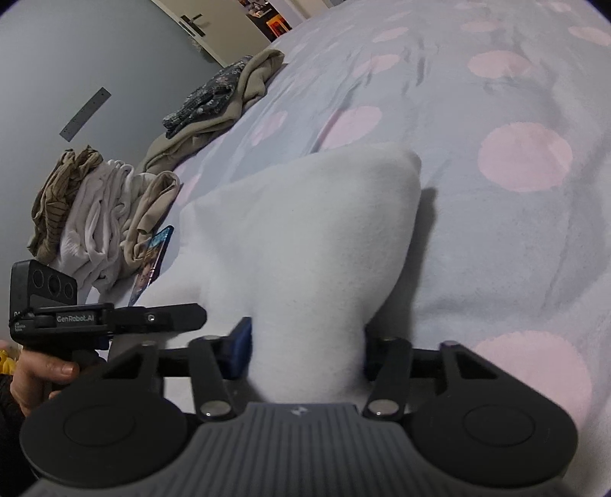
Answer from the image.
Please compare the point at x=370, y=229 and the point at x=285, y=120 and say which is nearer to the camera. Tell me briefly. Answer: The point at x=370, y=229, it seems.
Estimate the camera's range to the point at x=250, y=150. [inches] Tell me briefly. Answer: 15.7 inches.
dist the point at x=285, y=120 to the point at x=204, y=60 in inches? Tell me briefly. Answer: Around 84.8 inches.
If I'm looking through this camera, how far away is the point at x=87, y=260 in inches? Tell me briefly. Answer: Roughly 15.5 inches from the viewpoint.
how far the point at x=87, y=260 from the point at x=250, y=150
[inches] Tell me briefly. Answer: I'd say 13.2 inches.
